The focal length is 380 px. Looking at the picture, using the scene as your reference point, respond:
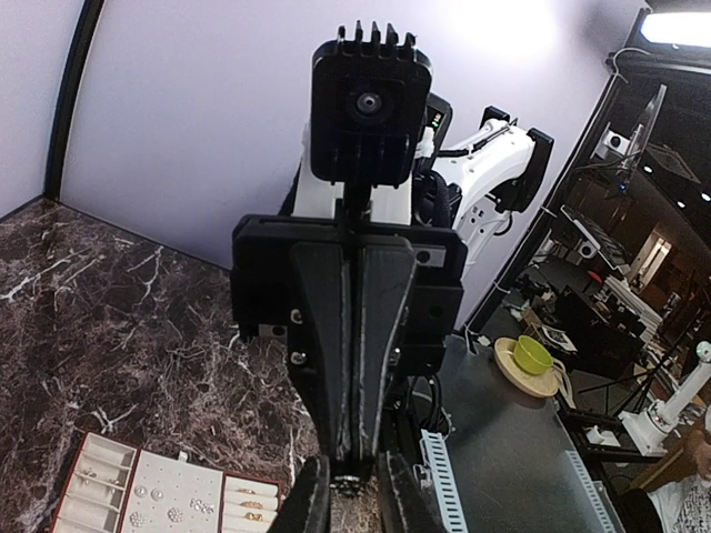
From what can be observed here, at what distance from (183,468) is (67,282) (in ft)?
1.137

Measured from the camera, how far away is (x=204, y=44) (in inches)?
22.55

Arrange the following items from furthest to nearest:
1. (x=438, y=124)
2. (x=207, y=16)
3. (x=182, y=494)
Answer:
1. (x=207, y=16)
2. (x=182, y=494)
3. (x=438, y=124)

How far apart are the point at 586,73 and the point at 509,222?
0.416m

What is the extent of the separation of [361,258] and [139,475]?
32.3 centimetres

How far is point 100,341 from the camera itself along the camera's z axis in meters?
0.421

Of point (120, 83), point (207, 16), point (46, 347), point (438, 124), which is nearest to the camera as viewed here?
point (438, 124)

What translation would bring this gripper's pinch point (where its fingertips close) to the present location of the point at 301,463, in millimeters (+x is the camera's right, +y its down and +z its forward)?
(-56, 180, 323)

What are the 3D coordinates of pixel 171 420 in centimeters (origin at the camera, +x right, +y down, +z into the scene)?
(-20.2, 17.5, 38.6)

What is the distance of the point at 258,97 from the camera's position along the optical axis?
2.046 ft

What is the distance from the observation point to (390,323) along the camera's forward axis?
11.9 centimetres

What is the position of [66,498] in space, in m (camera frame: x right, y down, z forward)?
(-0.249, 0.204, 0.231)

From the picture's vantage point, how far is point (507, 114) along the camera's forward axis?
16.55 inches

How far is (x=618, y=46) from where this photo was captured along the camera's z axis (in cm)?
56.3

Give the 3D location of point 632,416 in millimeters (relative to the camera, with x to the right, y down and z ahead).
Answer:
(773, 401, 774)

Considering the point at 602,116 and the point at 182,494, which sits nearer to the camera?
the point at 182,494

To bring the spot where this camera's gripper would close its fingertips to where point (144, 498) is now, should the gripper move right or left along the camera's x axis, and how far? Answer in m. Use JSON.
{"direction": "left", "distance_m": 0.188}

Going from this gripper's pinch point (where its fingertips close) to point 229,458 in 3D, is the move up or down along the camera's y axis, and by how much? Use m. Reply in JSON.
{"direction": "down", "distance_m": 0.160}

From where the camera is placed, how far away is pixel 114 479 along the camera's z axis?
0.900ft

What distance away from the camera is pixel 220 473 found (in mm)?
335

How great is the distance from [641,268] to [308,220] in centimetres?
611.0

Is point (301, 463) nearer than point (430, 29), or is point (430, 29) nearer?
point (301, 463)

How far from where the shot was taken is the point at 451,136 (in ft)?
2.176

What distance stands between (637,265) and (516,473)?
5.663 m

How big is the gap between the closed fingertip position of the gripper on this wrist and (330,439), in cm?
1.1

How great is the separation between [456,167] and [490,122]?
12.6cm
